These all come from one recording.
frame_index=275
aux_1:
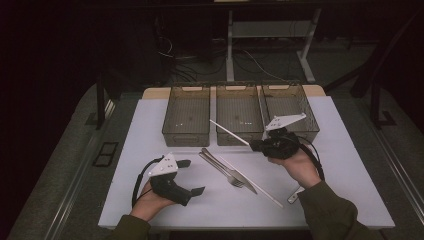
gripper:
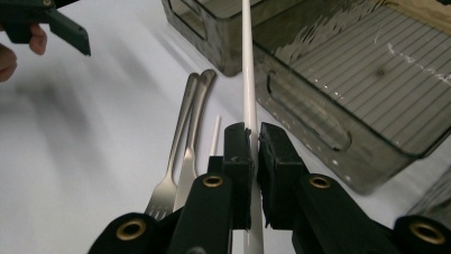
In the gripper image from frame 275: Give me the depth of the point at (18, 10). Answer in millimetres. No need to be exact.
It's roughly 192mm from the lens.
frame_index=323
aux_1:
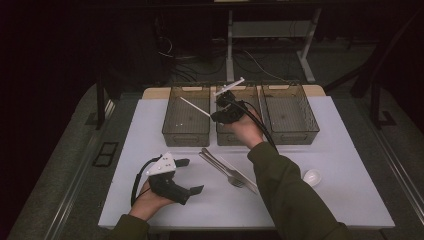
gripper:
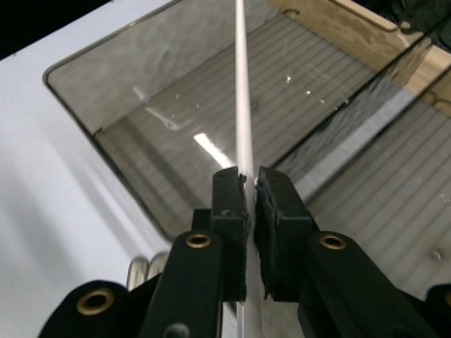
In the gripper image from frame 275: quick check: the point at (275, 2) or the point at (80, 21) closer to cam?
The point at (275, 2) is closer.
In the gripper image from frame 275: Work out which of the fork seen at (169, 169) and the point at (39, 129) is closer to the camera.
It looks like the fork seen at (169, 169) is nearer.
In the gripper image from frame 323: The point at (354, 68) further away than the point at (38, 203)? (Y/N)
Y
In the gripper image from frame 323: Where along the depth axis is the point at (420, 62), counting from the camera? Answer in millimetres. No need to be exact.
Somewhere near 260mm.
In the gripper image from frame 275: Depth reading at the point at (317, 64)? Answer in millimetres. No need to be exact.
Estimated at 278mm.
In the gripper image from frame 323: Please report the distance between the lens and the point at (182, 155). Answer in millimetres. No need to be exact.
About 255mm.
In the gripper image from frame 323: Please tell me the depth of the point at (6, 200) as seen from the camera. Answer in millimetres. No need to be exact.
It's about 241mm away.
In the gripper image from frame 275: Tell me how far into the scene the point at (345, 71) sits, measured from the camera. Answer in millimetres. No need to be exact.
268mm or so.
